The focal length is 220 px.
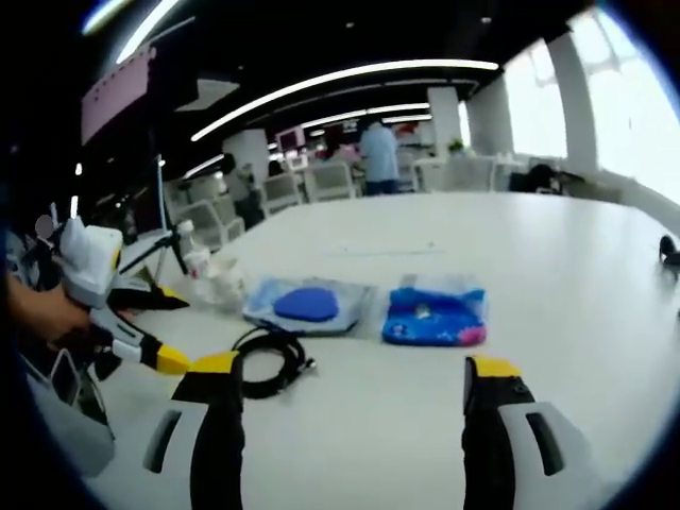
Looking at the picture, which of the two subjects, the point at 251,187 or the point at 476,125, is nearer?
the point at 251,187

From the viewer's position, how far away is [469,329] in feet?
0.777

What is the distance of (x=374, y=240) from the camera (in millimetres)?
562

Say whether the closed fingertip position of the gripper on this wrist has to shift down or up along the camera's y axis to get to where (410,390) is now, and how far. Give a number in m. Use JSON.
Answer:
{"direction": "down", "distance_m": 0.080}

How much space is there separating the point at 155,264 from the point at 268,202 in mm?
2061

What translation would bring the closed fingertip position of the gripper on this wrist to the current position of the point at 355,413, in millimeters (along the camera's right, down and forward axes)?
(-6, 97, 56)

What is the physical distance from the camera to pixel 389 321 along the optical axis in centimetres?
27.9

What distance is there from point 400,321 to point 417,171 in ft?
9.775

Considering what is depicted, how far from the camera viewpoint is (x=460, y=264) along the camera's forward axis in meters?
0.395

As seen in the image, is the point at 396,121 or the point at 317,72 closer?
the point at 317,72

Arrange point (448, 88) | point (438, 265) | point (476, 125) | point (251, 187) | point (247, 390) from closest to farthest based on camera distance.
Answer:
point (247, 390)
point (438, 265)
point (251, 187)
point (448, 88)
point (476, 125)

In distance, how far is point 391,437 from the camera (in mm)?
154

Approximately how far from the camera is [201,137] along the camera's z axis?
409.1 centimetres

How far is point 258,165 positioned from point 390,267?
5.391m

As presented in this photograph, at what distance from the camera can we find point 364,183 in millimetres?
2563

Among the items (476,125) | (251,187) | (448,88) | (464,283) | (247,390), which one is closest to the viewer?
(247,390)

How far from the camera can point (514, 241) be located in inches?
16.89

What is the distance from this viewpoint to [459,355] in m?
0.221

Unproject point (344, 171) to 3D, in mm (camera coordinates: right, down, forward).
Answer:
(-58, -990, 2427)

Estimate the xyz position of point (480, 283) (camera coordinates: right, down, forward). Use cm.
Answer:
(21.8, 4.1, 33.0)

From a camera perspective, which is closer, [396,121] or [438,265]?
[438,265]

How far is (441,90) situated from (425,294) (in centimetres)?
586.3

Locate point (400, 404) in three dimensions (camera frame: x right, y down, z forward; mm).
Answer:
(49, 143, 185)

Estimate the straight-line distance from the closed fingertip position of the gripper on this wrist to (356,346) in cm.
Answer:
15.0

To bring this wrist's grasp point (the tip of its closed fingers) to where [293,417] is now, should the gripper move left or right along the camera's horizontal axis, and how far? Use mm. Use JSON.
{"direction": "left", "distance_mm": 69}

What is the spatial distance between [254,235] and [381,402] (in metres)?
0.775

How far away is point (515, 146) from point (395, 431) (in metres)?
4.598
